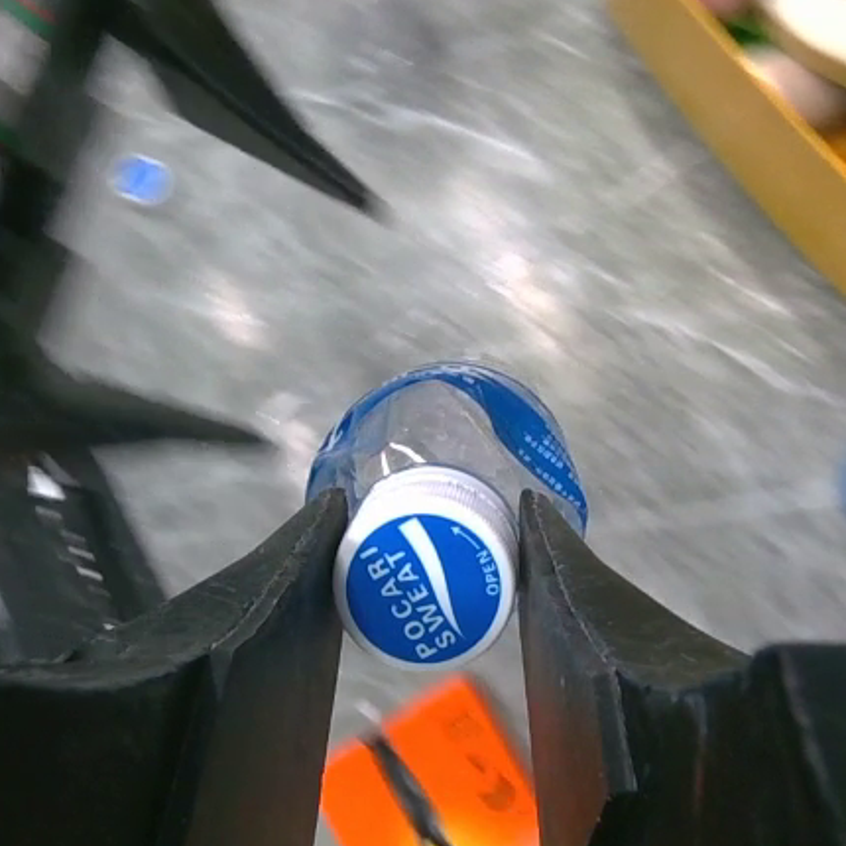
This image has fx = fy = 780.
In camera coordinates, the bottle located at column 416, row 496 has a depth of 124 mm.
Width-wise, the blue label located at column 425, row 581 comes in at 25 mm.
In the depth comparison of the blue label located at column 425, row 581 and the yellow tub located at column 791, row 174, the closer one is the blue label.
